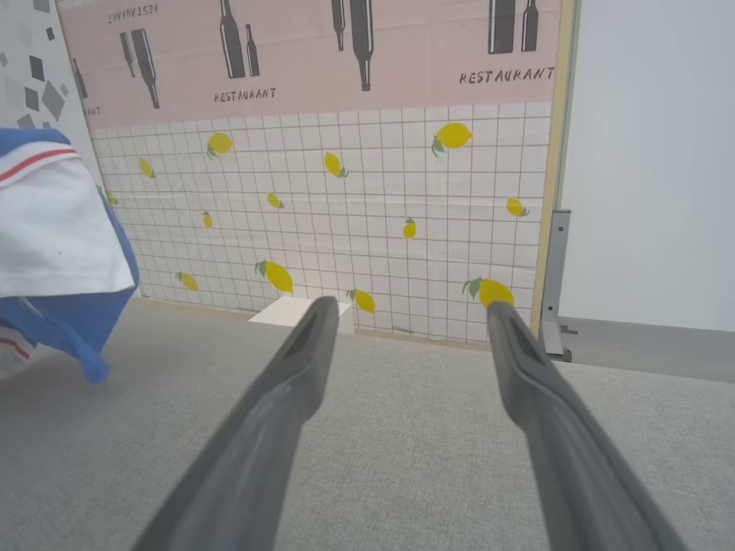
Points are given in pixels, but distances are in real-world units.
d(the spot at column 675, row 145, the spot at column 549, row 450) - 98.6cm
lens-to-spot at column 167, row 406 distance - 33.7cm
the spot at column 547, row 30 depth estimate - 63.8cm
the spot at column 547, row 30 to the spot at column 391, row 380 dist - 67.4cm
camera depth of the spot at column 391, row 380 - 35.3cm
distance from the spot at column 416, row 161 to the spot at column 3, row 448 - 74.7cm
the spot at column 416, row 161 distance to camera - 81.2cm
